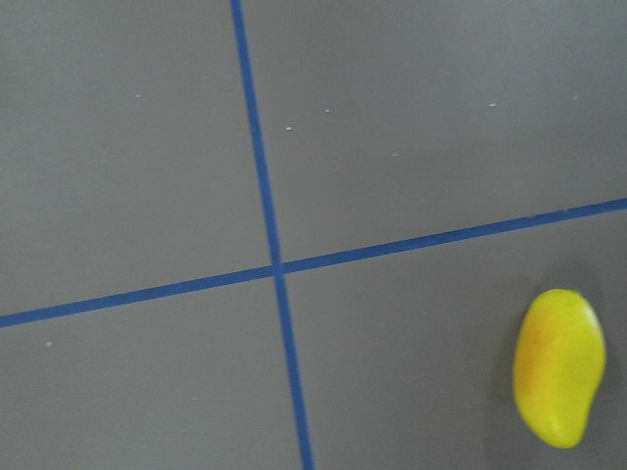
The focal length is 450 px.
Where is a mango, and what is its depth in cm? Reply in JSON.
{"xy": [560, 347], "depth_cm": 35.5}
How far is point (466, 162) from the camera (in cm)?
40.8
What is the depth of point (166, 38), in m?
0.416
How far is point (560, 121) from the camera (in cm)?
41.0
